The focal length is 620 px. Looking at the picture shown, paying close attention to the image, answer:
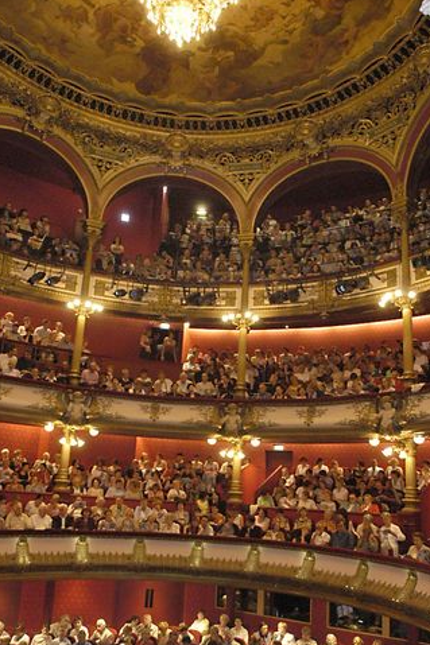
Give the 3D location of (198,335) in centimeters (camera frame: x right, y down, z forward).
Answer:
(-54, 45, 2011)

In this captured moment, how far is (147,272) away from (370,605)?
11.2 metres

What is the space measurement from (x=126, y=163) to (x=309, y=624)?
528 inches

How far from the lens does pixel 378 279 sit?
16150 millimetres

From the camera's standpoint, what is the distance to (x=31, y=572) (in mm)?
12225

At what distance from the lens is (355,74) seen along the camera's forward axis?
1668cm

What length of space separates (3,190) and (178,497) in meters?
11.4

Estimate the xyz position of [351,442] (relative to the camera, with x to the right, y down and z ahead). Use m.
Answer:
(3.52, 3.11, 15.96)

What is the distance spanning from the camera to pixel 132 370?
1921cm

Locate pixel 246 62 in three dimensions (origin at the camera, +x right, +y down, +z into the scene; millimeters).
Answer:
(849, -7195, 17302)

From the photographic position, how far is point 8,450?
16585 millimetres

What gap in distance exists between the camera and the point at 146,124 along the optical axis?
61.9 feet

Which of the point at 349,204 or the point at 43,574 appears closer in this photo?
the point at 43,574

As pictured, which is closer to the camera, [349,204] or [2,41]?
[2,41]

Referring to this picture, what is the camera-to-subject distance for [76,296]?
1734 centimetres

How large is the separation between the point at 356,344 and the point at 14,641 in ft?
40.3

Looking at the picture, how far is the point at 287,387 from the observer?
660 inches

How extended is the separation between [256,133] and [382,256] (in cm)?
563

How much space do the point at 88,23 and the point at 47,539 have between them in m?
12.8

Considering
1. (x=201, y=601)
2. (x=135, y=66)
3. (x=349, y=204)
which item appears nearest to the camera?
(x=201, y=601)

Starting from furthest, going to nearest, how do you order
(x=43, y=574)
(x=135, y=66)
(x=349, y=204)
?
(x=349, y=204)
(x=135, y=66)
(x=43, y=574)

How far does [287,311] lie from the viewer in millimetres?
17508
